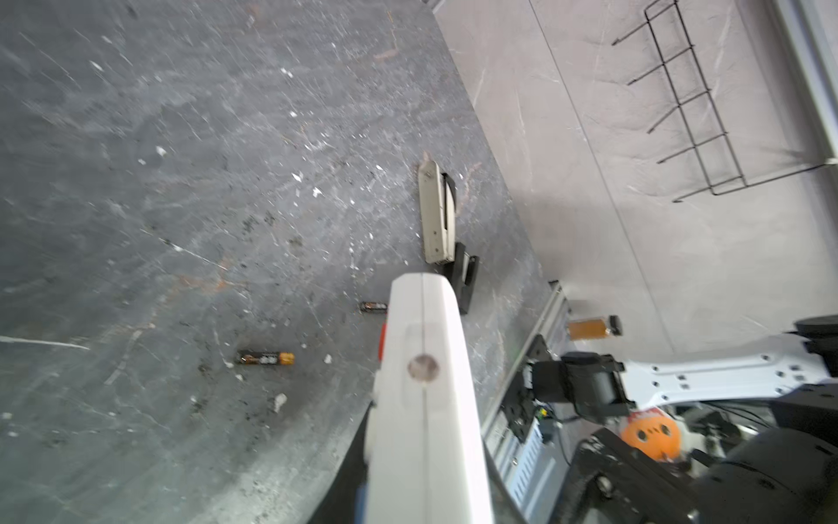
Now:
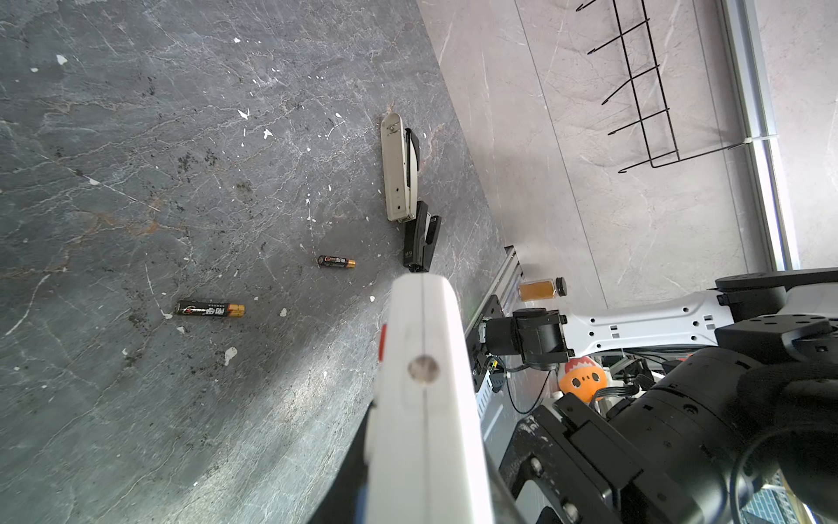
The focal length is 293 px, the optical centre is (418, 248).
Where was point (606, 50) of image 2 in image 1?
[648, 80]
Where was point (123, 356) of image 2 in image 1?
[192, 403]
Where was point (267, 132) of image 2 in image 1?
[317, 191]
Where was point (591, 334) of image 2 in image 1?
[655, 384]
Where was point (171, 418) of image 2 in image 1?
[227, 463]
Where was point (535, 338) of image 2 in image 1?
[589, 388]
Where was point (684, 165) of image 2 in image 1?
[753, 191]
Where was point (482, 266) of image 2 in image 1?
[525, 303]
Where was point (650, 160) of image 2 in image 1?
[710, 187]
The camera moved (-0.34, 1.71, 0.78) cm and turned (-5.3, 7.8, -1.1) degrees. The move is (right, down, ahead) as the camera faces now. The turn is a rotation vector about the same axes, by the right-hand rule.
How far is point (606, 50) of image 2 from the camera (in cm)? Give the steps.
Match in image 1: (648, 80)
Lens distortion: small, but non-square pixels can throw off triangulation
Estimated depth ≈ 56.7 cm
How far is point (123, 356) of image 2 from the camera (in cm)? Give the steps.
Match in image 1: (192, 403)
Lens distortion: small, but non-square pixels can throw off triangulation
Estimated depth ≈ 18.7 cm
